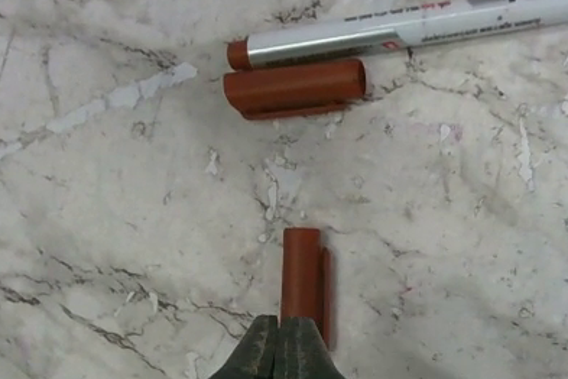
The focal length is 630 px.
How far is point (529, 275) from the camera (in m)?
0.171
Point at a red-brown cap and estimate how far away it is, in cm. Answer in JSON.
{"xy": [310, 88], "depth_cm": 18.0}
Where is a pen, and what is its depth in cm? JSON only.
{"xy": [557, 2], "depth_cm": 15.7}
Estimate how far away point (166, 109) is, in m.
0.207
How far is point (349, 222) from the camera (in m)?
0.188
